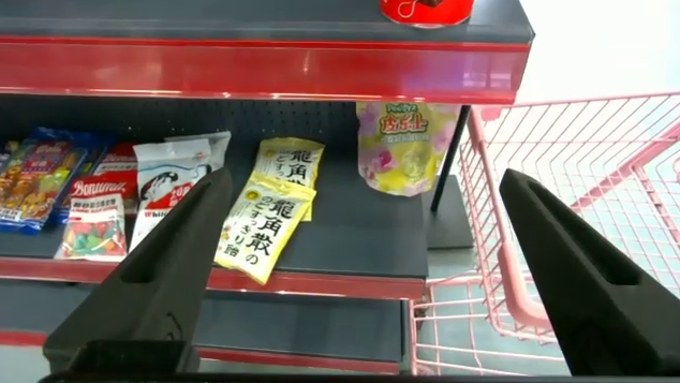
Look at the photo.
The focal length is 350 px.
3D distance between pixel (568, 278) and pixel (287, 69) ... 22 centimetres
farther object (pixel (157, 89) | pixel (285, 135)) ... Pixel (285, 135)
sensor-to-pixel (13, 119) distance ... 76 centimetres
